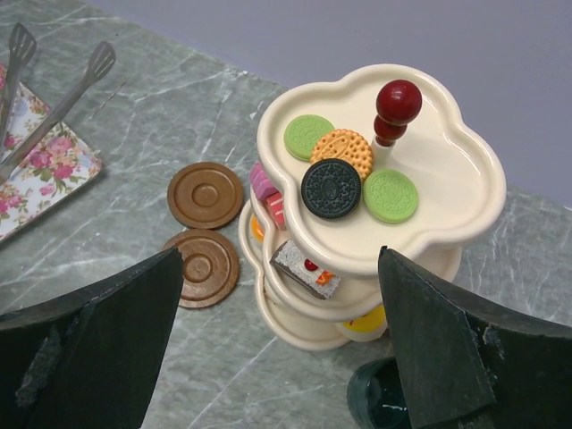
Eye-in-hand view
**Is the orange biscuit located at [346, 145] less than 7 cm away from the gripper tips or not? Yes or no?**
No

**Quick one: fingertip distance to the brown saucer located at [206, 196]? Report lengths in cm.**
39.1 cm

